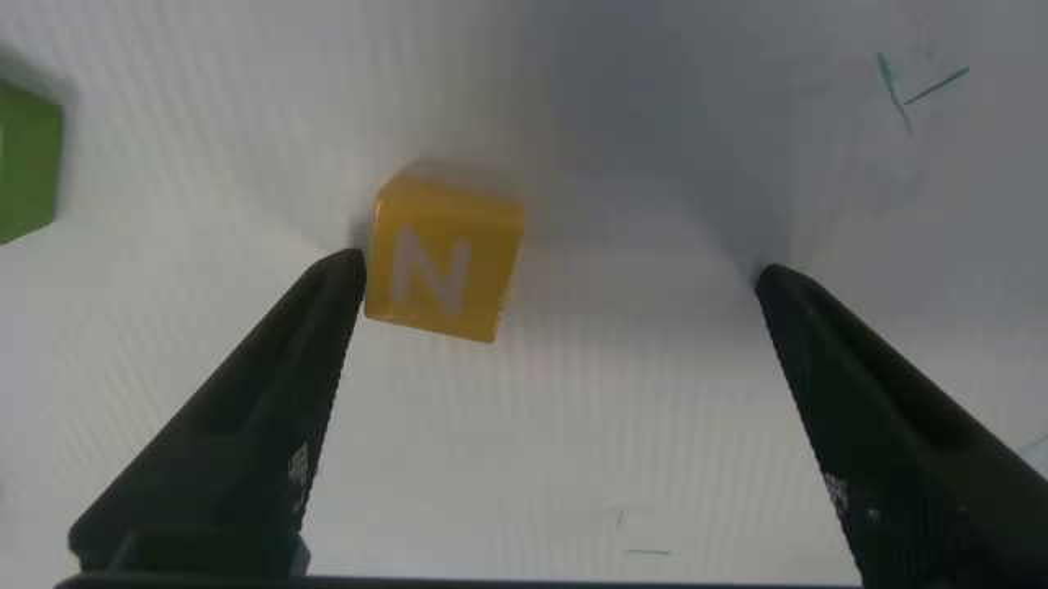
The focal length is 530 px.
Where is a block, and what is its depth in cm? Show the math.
Pixel: (449, 229)
Opposite edges: (424, 330), (456, 187)
Apparent span = sqrt((456 - 424)^2 + (330 - 187)^2) = 147 px
Real span ≈ 3.1 cm
Distance from the camera = focal length * real span / apparent span = 530 * 3.1 / 147 = 11.2 cm
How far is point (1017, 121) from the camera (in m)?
0.105
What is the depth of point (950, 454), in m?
0.075
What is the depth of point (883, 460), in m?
0.082
